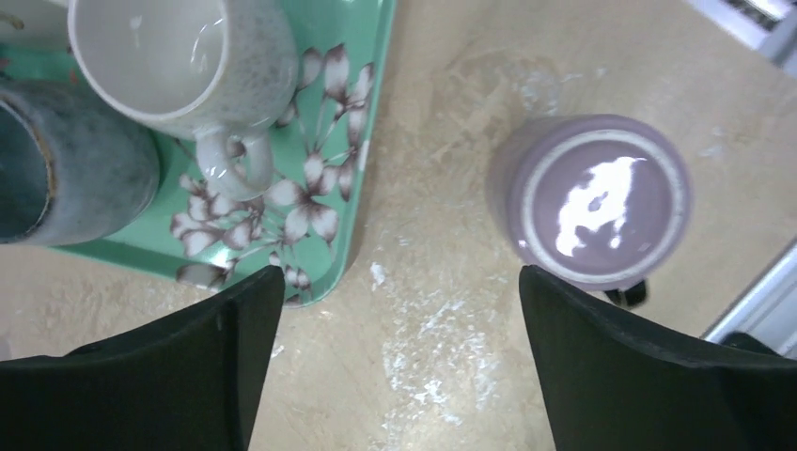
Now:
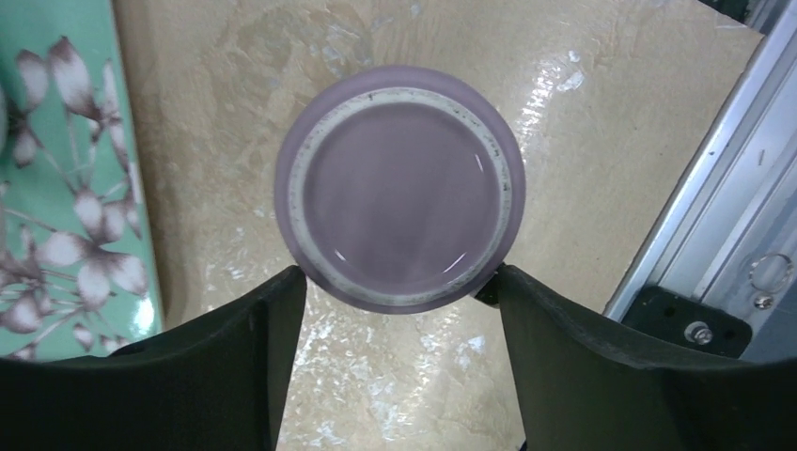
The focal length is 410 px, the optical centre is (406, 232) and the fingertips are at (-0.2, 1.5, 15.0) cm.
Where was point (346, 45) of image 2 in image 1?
[541, 88]
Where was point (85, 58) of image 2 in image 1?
[350, 60]
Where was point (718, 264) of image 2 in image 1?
out of view
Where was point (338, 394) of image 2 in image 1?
[452, 359]
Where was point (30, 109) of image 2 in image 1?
[301, 88]
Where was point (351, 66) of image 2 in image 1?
[540, 103]
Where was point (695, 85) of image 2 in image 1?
out of view
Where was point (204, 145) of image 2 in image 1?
[411, 138]
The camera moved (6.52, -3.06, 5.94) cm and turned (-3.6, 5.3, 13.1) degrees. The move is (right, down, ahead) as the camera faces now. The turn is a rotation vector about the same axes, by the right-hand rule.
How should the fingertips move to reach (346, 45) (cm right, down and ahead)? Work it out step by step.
Same point in image 1: (541, 88)
Lens distortion: small
Without the rotation = (541, 88) rotated by (3.6, -5.3, -13.1) degrees = (465, 39)
Parallax in x = 465 - 346 = 119 px
Pixels from centre = 465 - 406 = 59 px
Depth = (focal length * move right - pixels from centre * move ahead) / parallax = (410 * 6.52 - 59 * 5.94) / 119 = (2673.2 - 350.46) / 119 = 2322.74 / 119 = 19.5 cm
Right of the camera = (x - centre x) * depth / focal length = (346 - 406) * 19.5 / 410 = -2.9 cm
Down from the camera = (y - centre y) * depth / focal length = (45 - 232) * 19.5 / 410 = -8.9 cm
From the fingertips = (right, down, depth) - fingertips = (-2.9, -8.9, 19.5) - (-0.2, 1.5, 15.0) = (-2.7, -10.4, 4.5) cm
Is that point where the fingertips would close? no
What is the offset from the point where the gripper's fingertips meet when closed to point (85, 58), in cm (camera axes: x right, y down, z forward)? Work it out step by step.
Same point in image 1: (350, 60)
Lens distortion: small
Without the rotation = (350, 60) rotated by (3.6, -5.3, -13.1) degrees = (266, 48)
Parallax in x = 266 - 85 = 181 px
Pixels from centre = 266 - 406 = -140 px
Depth = (focal length * move right - pixels from centre * move ahead) / parallax = (410 * 6.52 - (-140) * 5.94) / 181 = (2673.2 - (-831.6)) / 181 = 3504.8 / 181 = 19.4 cm
Right of the camera: about -15.5 cm
Down from the camera: about -8.3 cm
From the fingertips = (right, down, depth) - fingertips = (-15.5, -8.3, 19.4) - (-0.2, 1.5, 15.0) = (-15.3, -9.8, 4.4) cm
Is that point where the fingertips would close? no
